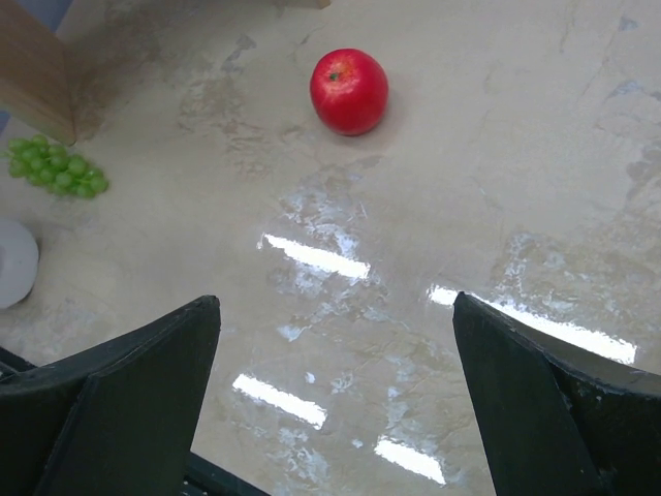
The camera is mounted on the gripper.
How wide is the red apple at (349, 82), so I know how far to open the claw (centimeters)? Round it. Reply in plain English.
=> I'd put it at 7 centimetres.
